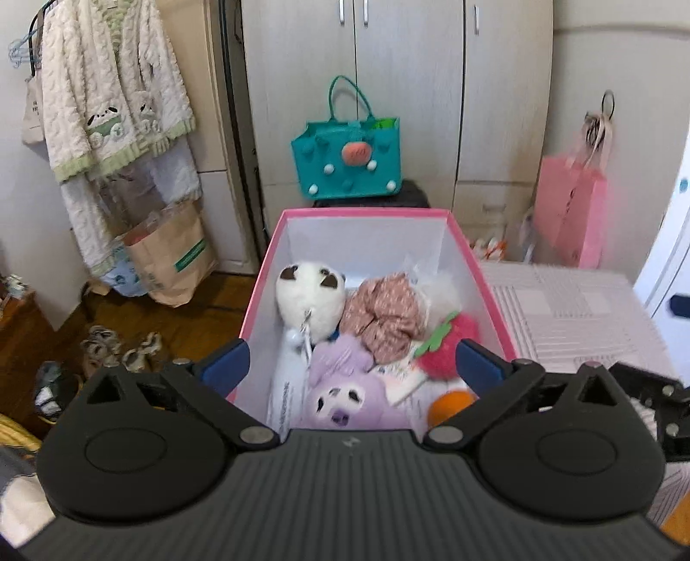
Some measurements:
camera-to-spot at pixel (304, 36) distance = 79.9 cm.
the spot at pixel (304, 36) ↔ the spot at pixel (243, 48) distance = 25.1 cm.
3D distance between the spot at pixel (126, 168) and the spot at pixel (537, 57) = 163.6 cm.
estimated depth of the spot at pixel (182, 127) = 92.4 cm.
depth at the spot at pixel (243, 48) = 88.5 cm.
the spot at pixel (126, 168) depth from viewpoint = 107.0 cm.
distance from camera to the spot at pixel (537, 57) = 78.8 cm.
